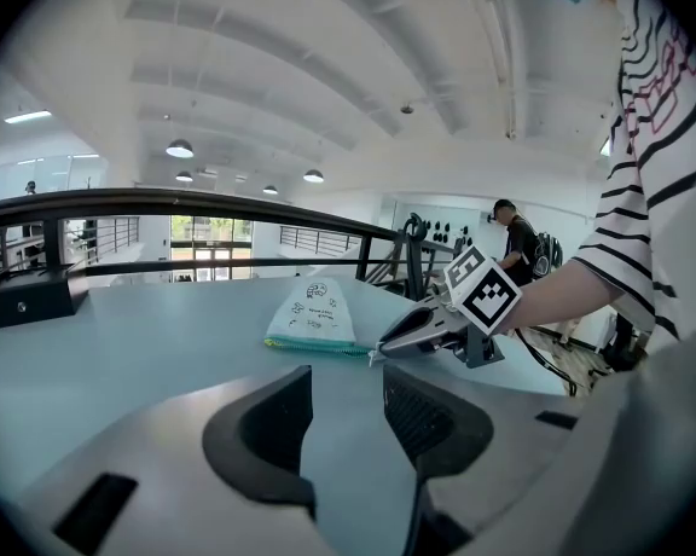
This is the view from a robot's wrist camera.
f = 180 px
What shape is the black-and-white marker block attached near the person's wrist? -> A cube
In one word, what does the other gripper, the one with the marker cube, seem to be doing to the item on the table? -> Zipping
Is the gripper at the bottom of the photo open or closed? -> The gripper is open, with a gap between its two jaws.
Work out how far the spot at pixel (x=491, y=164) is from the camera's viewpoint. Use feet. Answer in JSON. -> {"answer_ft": 9.0}
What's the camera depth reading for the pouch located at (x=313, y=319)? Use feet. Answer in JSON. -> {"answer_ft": 1.0}
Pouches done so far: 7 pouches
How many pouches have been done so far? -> So far, 7 pouches have been done.
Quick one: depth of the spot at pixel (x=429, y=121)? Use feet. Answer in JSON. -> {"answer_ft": 9.9}
